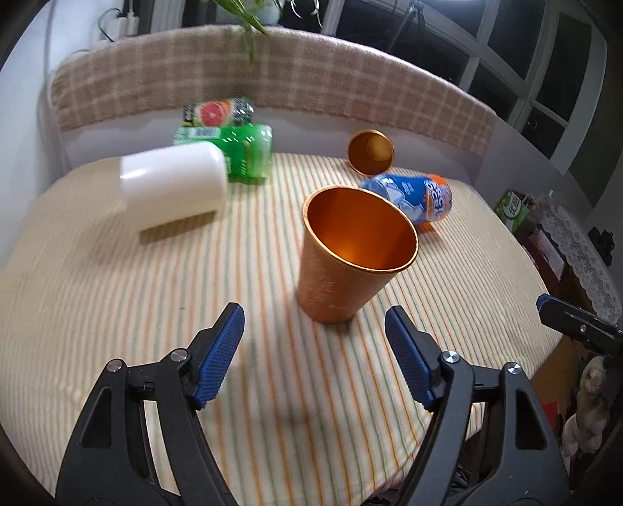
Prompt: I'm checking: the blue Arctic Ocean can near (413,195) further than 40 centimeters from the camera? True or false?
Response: False.

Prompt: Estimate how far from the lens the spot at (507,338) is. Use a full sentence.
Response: In camera coordinates, the spot at (507,338) has a depth of 19.7 centimeters.

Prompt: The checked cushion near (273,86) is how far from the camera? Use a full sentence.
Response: The distance between the lens and the checked cushion near (273,86) is 30.0 centimeters.

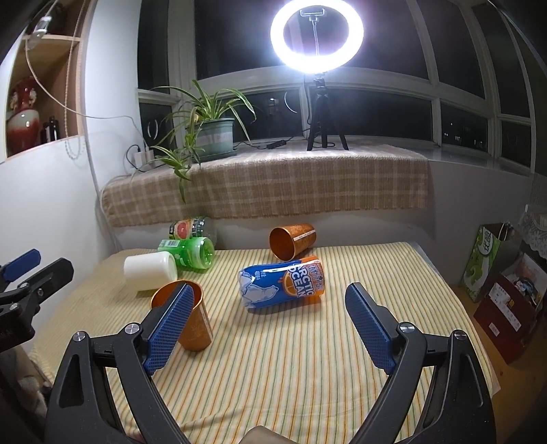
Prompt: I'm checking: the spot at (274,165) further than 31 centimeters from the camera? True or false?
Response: True.

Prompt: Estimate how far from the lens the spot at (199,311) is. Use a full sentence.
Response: In camera coordinates, the spot at (199,311) has a depth of 22.5 centimeters.

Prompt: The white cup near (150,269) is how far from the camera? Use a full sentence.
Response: The distance between the lens and the white cup near (150,269) is 33.6 centimeters.

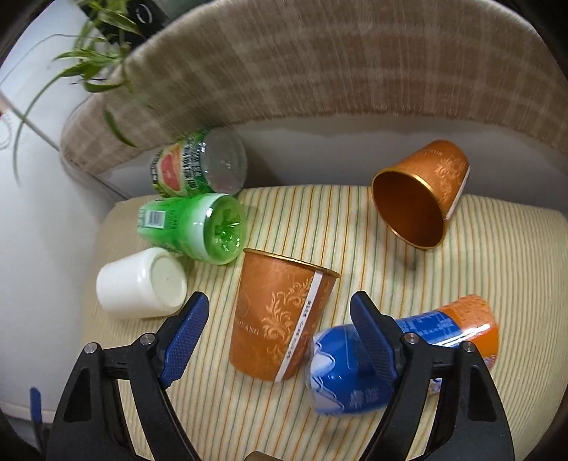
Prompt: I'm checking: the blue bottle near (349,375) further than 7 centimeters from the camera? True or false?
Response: True.

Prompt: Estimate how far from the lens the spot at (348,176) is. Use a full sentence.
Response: In camera coordinates, the spot at (348,176) has a depth of 25.2 centimeters.

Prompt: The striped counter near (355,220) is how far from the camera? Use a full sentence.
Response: The distance between the lens and the striped counter near (355,220) is 19.3 centimeters.

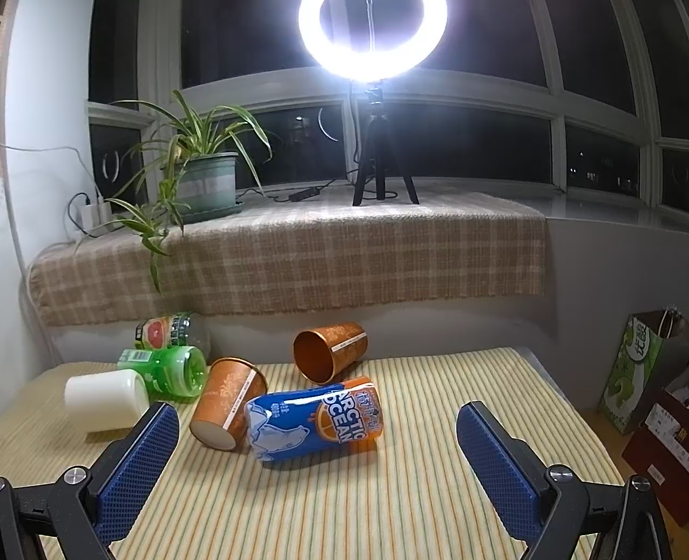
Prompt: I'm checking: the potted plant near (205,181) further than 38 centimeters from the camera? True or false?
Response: True.

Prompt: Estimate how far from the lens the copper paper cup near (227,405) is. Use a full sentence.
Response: In camera coordinates, the copper paper cup near (227,405) has a depth of 29.5 centimeters.

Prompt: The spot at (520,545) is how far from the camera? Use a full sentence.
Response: The distance between the lens and the spot at (520,545) is 17.3 centimeters.

